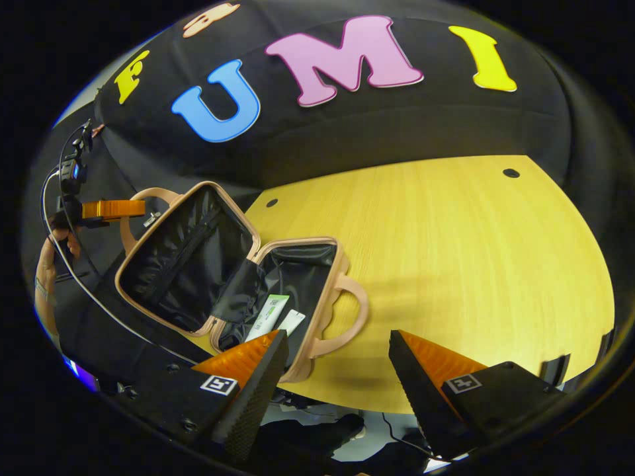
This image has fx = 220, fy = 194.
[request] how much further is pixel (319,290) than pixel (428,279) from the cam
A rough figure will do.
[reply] Approx. 7 centimetres
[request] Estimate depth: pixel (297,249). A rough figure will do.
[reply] Approx. 47 centimetres
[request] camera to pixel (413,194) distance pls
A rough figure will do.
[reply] Approx. 53 centimetres
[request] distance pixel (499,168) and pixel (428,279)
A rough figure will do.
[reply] Approx. 50 centimetres
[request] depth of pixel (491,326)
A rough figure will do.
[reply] Approx. 22 centimetres
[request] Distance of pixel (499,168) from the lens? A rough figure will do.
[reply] Approx. 44 centimetres
